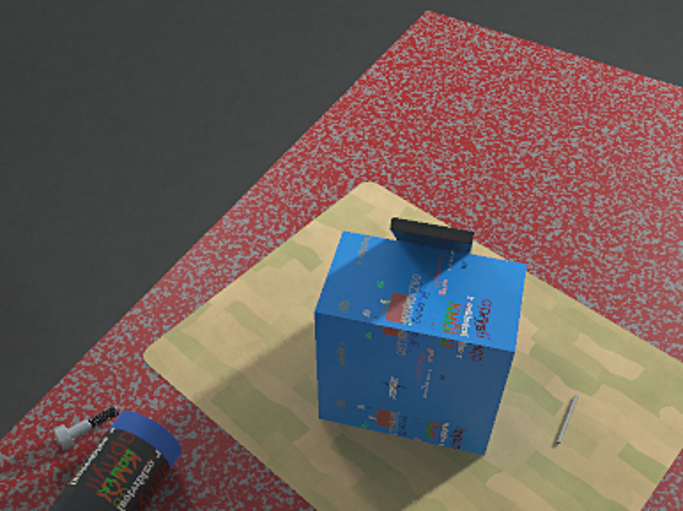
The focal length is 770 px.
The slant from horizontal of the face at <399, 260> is 0 degrees.
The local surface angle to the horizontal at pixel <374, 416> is 90 degrees.
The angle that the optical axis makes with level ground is 47 degrees.
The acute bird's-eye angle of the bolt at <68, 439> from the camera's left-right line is 35 degrees.
